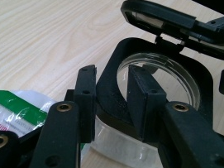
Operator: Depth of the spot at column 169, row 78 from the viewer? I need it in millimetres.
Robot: 240
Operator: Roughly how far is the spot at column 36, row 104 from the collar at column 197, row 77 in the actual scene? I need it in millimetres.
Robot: 118
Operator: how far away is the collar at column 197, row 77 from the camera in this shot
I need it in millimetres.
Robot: 134
